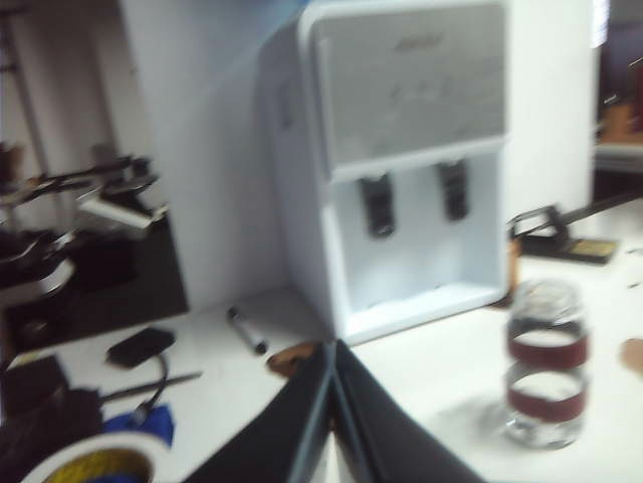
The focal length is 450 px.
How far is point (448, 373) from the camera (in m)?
0.496
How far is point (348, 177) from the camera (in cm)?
49.4
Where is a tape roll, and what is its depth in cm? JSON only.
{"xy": [139, 455], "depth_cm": 38.7}
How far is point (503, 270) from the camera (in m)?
0.612
